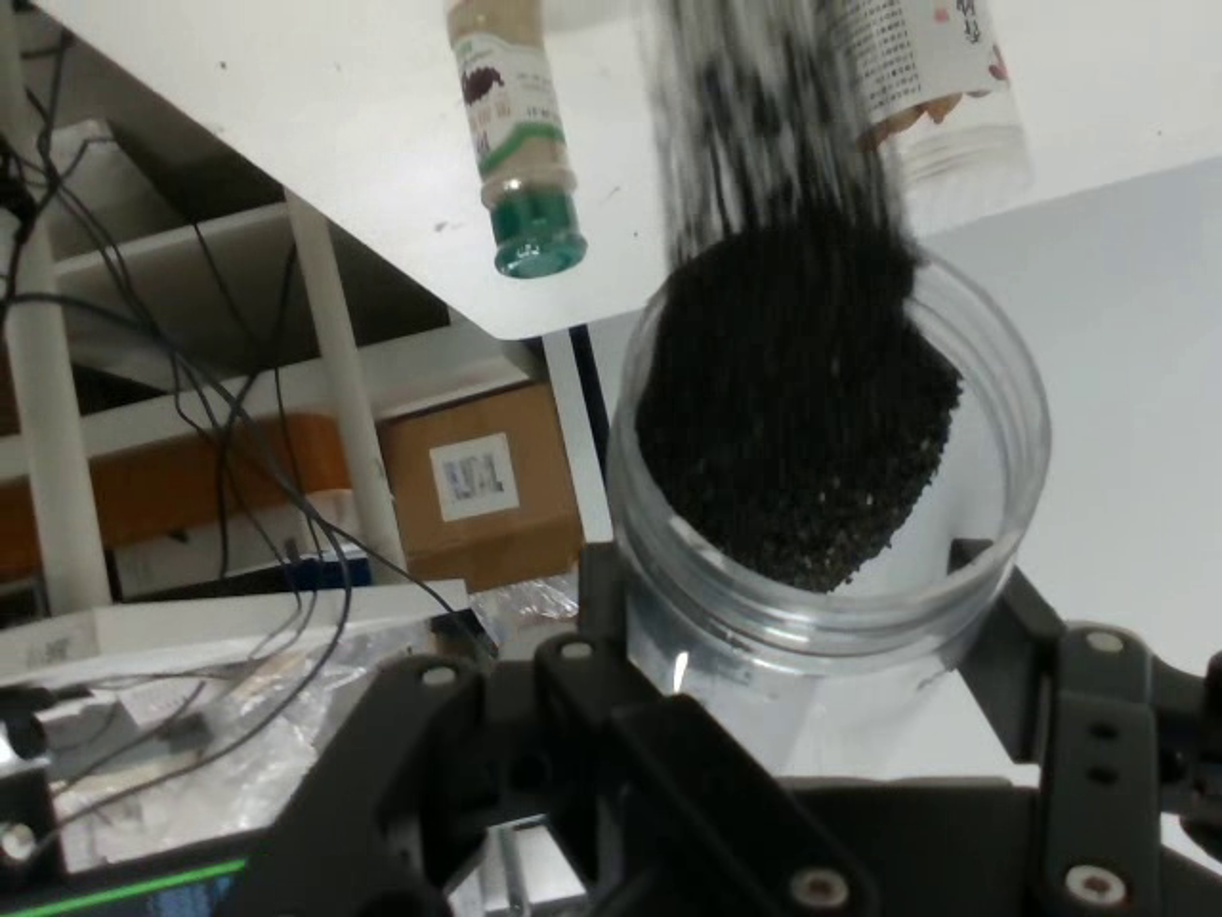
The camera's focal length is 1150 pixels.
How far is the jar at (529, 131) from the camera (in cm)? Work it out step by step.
Physical size ≈ 3.5 cm
Endpoints: (474, 143), (562, 125)
Size in pixels = √((562 − 474)² + (143 − 125)²) = 90 px
Depth = focal length × physical size / size in pixels = 1150 × 3.5 / 90 = 44.7 cm
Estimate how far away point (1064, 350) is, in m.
0.976
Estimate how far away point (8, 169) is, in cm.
73.6
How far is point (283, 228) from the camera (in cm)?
141.2
